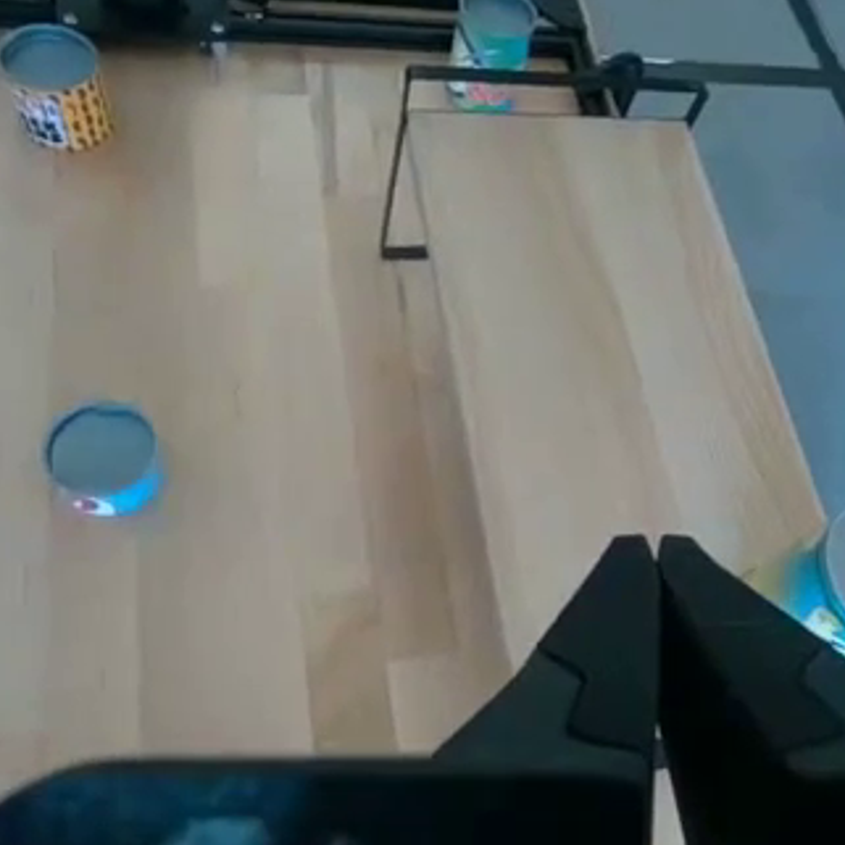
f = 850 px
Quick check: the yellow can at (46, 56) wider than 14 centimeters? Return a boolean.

false

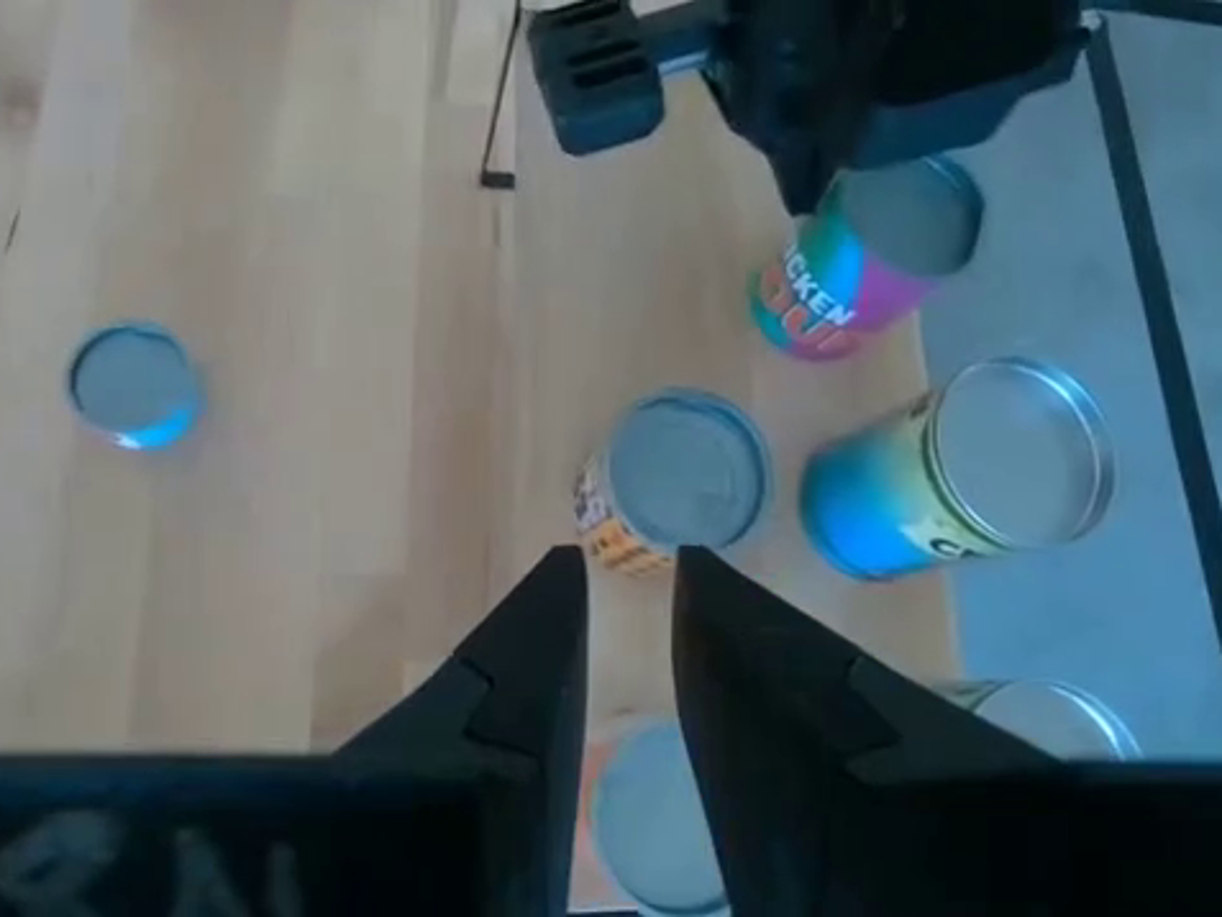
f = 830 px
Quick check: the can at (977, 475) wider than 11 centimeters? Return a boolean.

false

